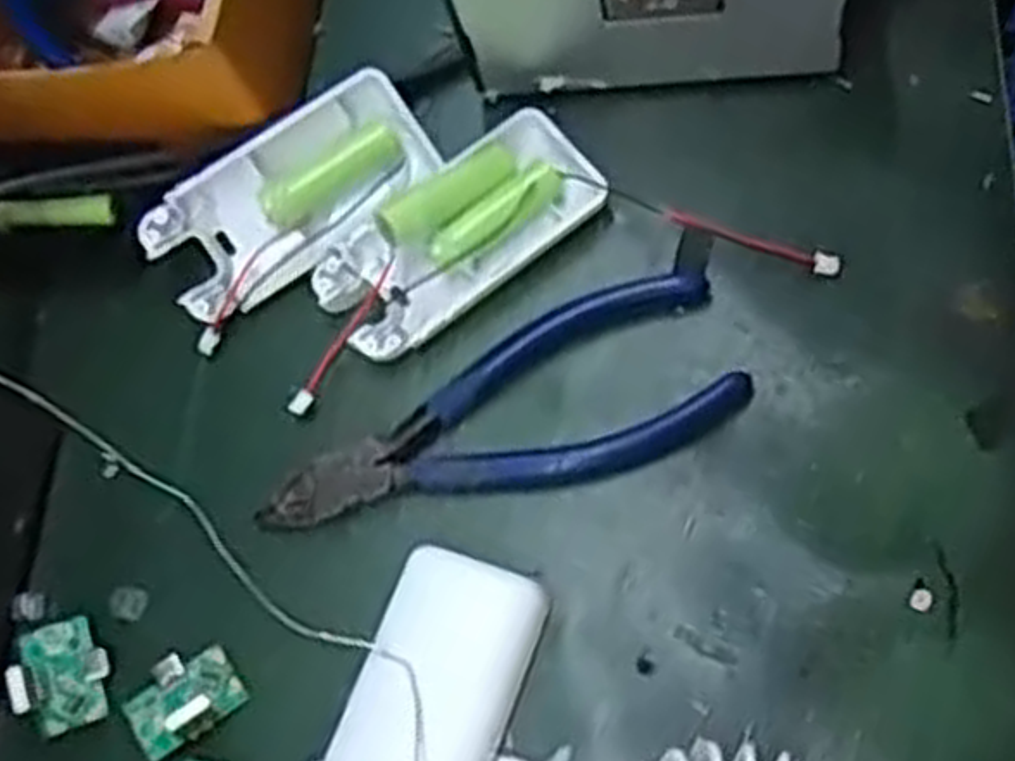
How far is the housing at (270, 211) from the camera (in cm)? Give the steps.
Edge pixels: (179, 303), (410, 110)
True size across the line of sight ≈ 9.9 cm
Size in pixels = √((410 - 179)² + (303 - 110)²) = 301 px
Focal length ≈ 1300 px
Distance = focal length · true size / size in pixels = 1300 · 9.9 / 301 = 42.8 cm
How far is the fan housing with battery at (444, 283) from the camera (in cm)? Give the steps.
Edge pixels: (353, 350), (594, 165)
True size across the line of sight ≈ 9.8 cm
Size in pixels = √((594 - 353)² + (350 - 165)²) = 304 px
Distance = focal length · true size / size in pixels = 1300 · 9.8 / 304 = 41.9 cm
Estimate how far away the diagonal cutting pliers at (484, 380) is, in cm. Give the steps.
Edge pixels: (288, 481), (706, 304)
True size across the line of sight ≈ 13.9 cm
Size in pixels = √((706 - 288)² + (481 - 304)²) = 454 px
Distance = focal length · true size / size in pixels = 1300 · 13.9 / 454 = 39.8 cm
